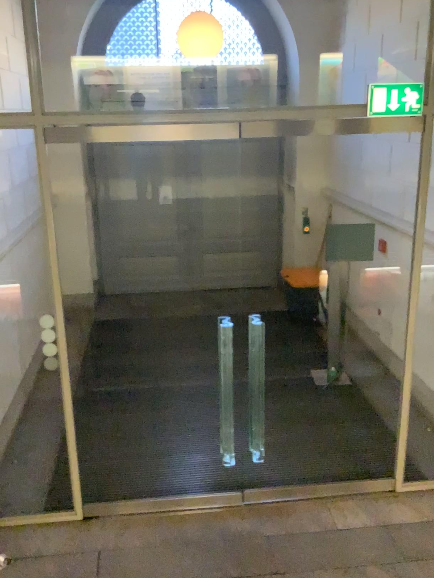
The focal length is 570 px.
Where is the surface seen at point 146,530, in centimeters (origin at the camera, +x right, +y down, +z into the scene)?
(-52, 177, 423)

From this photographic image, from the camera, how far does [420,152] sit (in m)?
3.92

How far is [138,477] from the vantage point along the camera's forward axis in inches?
189

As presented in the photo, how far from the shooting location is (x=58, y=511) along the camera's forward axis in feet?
14.4

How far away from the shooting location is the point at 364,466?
16.1ft

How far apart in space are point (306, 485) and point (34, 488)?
2.19 m

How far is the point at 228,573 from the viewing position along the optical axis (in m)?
3.84

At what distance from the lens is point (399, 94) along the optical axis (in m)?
3.73

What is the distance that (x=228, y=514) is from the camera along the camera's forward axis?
438 cm

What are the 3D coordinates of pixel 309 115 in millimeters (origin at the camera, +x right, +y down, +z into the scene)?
(616, -1164, 3807)

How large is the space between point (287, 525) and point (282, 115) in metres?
2.94

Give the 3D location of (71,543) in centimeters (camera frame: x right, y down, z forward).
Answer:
(-103, 181, 409)

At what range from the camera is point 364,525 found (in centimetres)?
425

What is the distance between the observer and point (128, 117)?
3.69 metres
